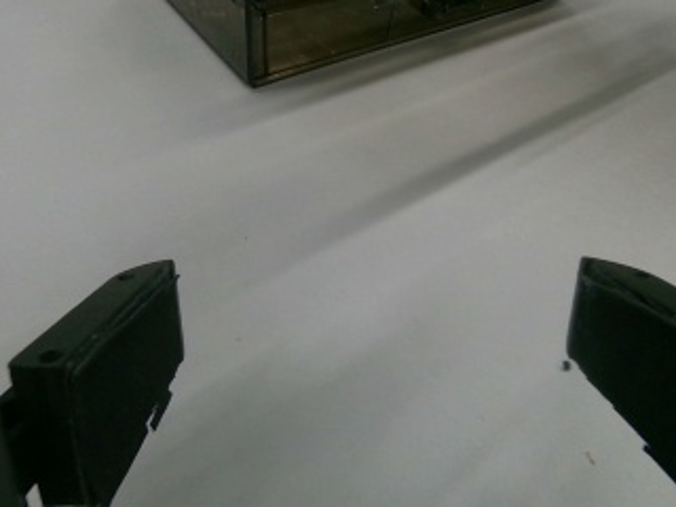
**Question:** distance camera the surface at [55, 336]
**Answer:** About 6.6 cm.

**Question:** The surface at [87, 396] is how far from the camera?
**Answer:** About 6.2 cm.

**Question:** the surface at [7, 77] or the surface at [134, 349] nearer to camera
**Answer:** The surface at [134, 349].

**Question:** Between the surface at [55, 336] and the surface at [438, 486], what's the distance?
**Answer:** About 9.7 cm.

